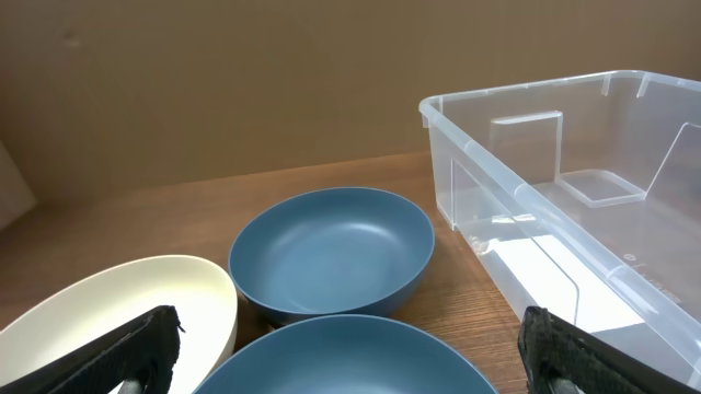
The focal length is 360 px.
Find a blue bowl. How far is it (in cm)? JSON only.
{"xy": [330, 256], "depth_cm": 39.8}
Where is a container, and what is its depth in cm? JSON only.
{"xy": [565, 153], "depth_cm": 45.9}
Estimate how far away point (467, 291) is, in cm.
33.5
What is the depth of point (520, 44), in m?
0.541
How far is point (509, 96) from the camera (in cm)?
41.6
